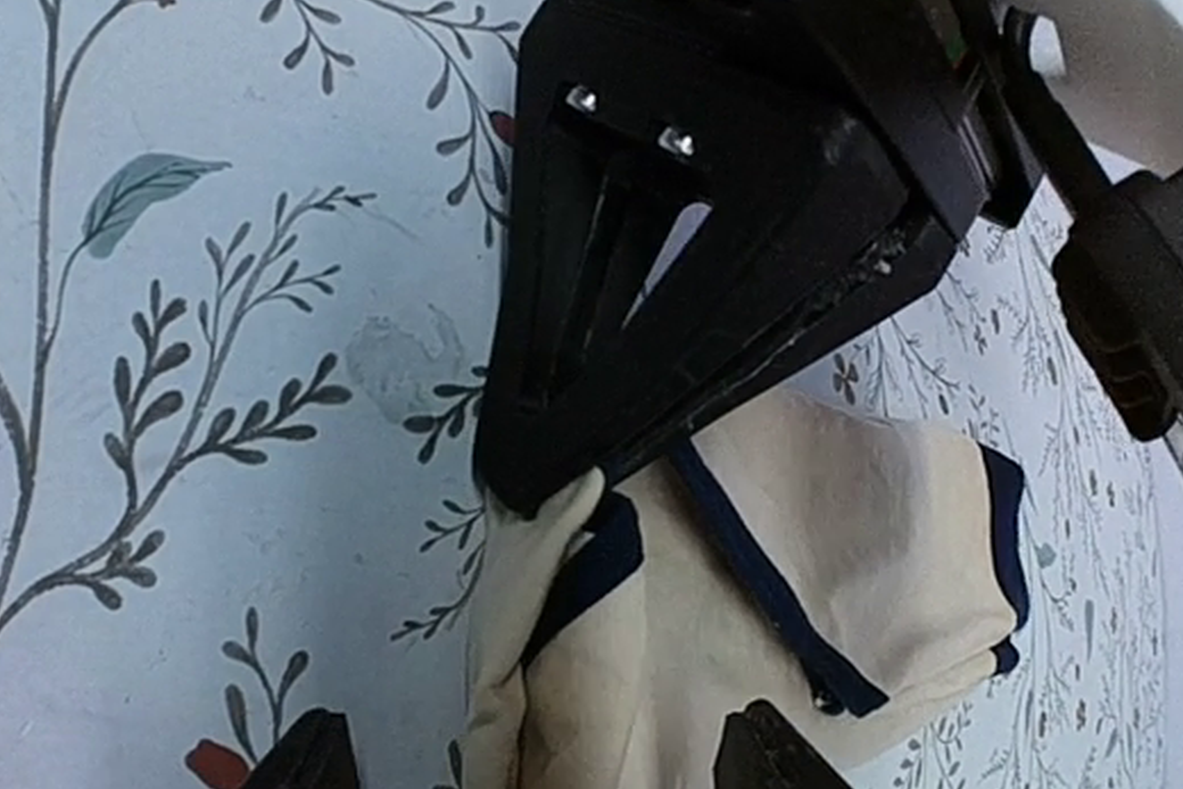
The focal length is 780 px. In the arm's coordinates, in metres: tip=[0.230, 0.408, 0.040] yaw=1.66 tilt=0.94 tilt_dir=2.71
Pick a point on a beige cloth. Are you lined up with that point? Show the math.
Beige cloth: pixel (592, 740)
Going straight down, the gripper lands at: (448, 720)
Gap right in the image: about 0.017 m
Gap up in the image: about -0.003 m
Image right, in the arm's axes = (cos(yaw), sin(yaw)) = (cos(1.66), sin(1.66)) = (-0.089, 0.996)
Image up, in the arm's axes = (-sin(yaw), cos(yaw)) = (-0.996, -0.089)
Move = gap right * image right + gap up * image up = 0.017 * (-0.089, 0.996) + (-0.003) * (-0.996, -0.089) = (0.001, 0.017) m
New position = tip + move = (0.230, 0.408) + (0.001, 0.017) = (0.231, 0.425) m
Length of the move = sqrt(0.001^2 + 0.017^2) = 0.017 m
Lined up (within 0.02 m)? 0.017 < 0.02, so yes
